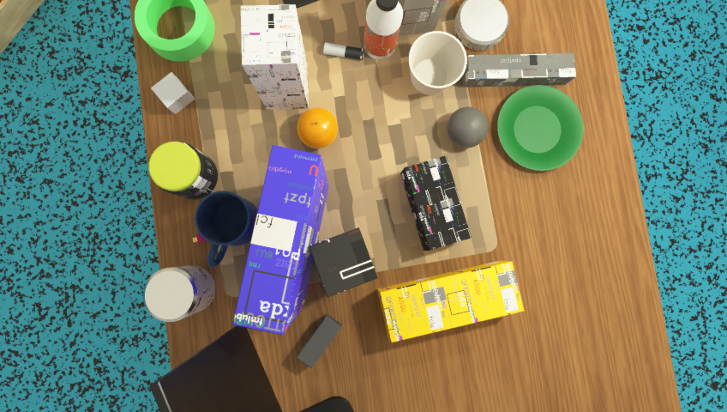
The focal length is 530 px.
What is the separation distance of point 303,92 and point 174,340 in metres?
0.43

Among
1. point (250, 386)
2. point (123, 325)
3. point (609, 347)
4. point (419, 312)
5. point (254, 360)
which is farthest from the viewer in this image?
point (123, 325)

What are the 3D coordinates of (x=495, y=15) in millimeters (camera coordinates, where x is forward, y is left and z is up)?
(851, -213, 305)

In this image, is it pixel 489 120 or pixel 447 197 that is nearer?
pixel 447 197

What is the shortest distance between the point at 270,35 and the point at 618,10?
1307 mm

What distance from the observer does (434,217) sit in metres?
0.79

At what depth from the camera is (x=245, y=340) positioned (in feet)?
2.32

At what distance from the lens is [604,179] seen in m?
0.87

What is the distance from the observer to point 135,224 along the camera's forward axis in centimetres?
146.2

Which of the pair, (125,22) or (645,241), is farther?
(125,22)

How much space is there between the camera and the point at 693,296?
150.0cm

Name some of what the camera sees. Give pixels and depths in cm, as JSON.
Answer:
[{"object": "can", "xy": [178, 293], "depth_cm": 72.5}, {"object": "cup", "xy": [436, 62], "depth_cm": 87.4}, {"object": "mug", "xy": [225, 222], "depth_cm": 84.0}]

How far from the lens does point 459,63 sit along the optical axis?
81.7cm

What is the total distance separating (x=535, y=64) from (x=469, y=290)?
14.60 inches

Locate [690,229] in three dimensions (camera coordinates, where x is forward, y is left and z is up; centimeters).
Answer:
(151.6, -93.6, -6.7)

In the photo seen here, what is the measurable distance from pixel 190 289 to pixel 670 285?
1.36 m

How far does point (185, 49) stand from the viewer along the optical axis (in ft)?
2.70

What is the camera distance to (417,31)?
869 mm
